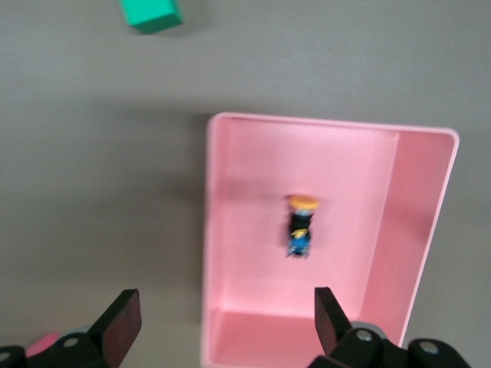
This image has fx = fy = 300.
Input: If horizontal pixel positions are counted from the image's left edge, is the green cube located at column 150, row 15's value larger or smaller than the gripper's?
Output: smaller
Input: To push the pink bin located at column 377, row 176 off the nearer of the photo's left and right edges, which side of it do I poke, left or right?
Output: left
